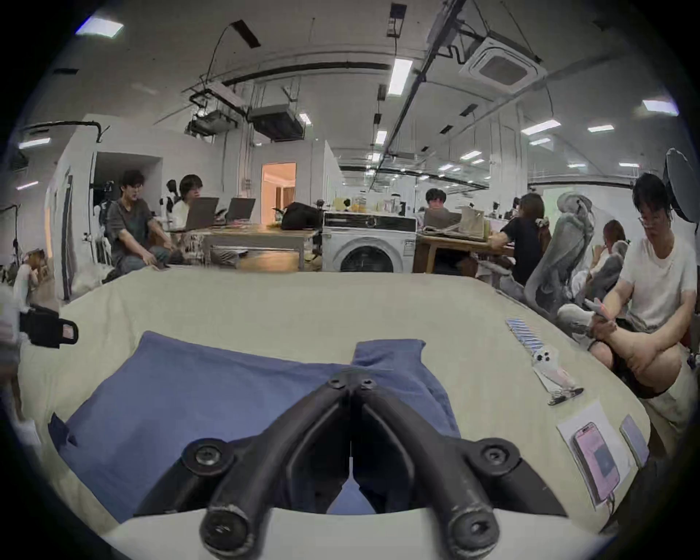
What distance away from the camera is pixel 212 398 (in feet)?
0.81

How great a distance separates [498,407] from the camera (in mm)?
243

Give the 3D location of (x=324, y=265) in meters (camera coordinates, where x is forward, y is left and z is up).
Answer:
(1.327, 0.163, 0.098)

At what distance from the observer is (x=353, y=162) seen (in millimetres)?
6758

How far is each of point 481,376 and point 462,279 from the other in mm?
768

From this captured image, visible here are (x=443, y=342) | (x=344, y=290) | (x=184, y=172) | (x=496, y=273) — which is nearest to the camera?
(x=443, y=342)

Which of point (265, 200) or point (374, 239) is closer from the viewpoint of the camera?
point (374, 239)

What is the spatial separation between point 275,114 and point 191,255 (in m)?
4.44

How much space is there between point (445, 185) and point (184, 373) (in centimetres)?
853.1

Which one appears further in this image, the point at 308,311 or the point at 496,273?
the point at 496,273

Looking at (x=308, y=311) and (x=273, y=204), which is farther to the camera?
(x=273, y=204)

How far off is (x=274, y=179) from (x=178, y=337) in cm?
658.2

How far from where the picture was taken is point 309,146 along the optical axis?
5262mm

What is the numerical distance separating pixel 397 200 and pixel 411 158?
667.2 centimetres

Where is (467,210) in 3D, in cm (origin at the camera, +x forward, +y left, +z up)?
(126.5, -83.0, 49.7)

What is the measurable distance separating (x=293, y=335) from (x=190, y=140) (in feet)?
20.26

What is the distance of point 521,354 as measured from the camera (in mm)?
367

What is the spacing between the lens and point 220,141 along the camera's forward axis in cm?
434.4

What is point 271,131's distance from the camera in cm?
441.6

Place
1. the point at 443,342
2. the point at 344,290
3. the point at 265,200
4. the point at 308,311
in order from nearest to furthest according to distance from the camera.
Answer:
1. the point at 443,342
2. the point at 308,311
3. the point at 344,290
4. the point at 265,200

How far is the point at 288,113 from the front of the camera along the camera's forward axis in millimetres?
3824

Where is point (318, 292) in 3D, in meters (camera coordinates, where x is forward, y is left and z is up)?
(0.710, 0.110, -0.043)

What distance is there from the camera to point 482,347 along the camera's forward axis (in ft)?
1.35
